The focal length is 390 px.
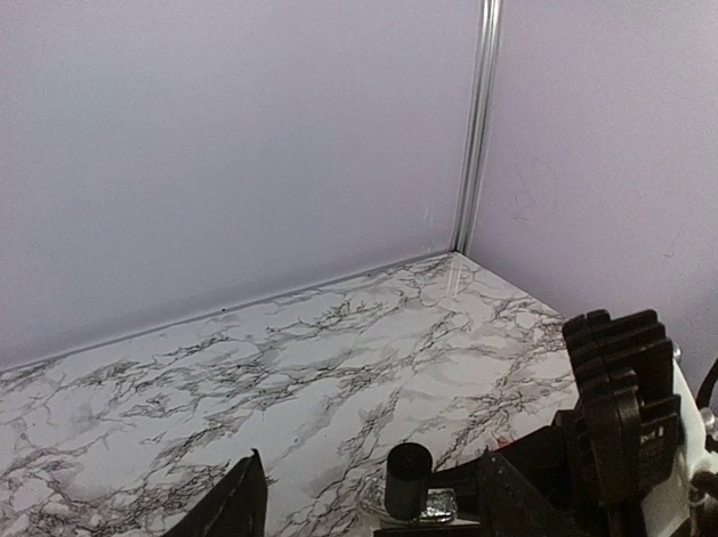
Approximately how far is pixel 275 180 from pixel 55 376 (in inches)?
18.15

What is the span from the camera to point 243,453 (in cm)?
37.4

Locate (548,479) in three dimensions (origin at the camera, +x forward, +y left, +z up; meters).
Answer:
(0.119, -0.071, -0.080)

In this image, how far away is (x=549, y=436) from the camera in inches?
5.21

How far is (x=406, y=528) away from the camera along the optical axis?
0.410ft

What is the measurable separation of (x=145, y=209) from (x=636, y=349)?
1.888ft

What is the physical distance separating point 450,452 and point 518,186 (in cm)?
55.0

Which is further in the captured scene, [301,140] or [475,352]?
[301,140]

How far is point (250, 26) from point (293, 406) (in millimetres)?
519

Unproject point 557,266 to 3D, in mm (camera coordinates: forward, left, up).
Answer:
(681, -385, 6)

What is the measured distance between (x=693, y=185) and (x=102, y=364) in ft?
3.033

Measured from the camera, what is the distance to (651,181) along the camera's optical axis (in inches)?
19.14

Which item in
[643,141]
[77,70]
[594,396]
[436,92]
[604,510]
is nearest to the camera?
[594,396]

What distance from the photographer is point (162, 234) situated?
527 mm

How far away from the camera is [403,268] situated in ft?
2.509

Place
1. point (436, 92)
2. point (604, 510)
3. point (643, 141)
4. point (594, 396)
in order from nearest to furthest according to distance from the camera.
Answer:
point (594, 396)
point (604, 510)
point (643, 141)
point (436, 92)

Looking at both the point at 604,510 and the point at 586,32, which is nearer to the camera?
the point at 604,510

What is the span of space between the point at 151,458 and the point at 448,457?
1.080 feet

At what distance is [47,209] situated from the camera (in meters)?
0.411

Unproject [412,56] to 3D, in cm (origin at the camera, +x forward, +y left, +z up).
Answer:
(62.2, -9.5, 38.4)

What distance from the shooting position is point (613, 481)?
2.74 inches

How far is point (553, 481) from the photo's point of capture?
0.118 meters

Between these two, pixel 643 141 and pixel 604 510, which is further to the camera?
pixel 643 141
